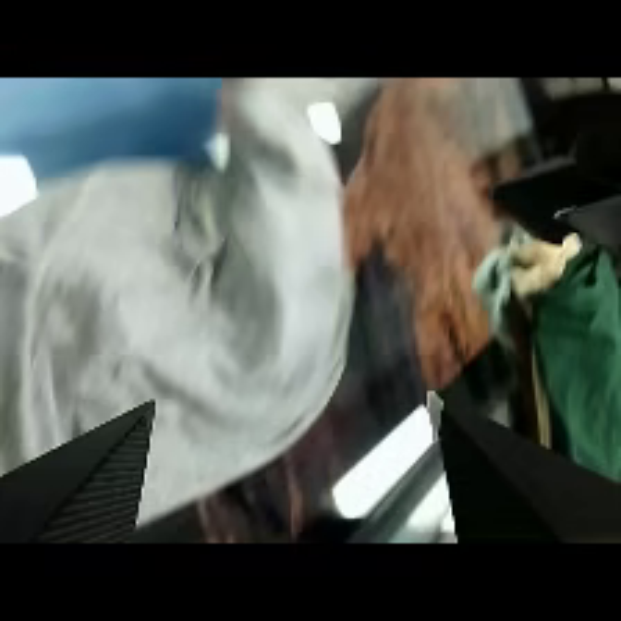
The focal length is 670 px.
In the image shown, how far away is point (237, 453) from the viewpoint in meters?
0.482

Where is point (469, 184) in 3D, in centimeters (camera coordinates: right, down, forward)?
(23.2, -17.6, 85.6)

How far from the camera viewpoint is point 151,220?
470mm

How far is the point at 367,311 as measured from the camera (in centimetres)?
64.6

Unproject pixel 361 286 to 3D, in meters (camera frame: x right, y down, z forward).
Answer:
(0.070, -0.033, 0.647)

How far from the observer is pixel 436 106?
826 millimetres

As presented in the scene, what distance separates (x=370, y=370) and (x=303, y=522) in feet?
0.546

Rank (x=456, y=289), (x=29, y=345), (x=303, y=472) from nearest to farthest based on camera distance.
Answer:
(x=29, y=345), (x=303, y=472), (x=456, y=289)

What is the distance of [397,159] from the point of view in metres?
0.737

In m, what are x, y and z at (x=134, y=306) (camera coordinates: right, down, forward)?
(-0.103, -0.010, 0.442)

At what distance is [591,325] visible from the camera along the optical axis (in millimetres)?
795

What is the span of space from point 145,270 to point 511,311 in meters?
0.516

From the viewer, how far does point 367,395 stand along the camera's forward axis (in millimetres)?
628

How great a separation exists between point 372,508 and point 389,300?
206 millimetres

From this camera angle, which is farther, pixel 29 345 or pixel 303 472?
pixel 303 472

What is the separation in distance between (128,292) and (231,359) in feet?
0.296

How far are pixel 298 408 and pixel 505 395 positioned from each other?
42.2cm

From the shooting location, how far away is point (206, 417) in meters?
0.464

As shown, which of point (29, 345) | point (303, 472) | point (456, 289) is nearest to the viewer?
point (29, 345)

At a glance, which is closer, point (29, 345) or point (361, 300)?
point (29, 345)

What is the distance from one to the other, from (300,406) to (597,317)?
1.483ft

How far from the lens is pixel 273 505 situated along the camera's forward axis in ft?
1.694

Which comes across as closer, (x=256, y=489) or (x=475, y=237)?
(x=256, y=489)
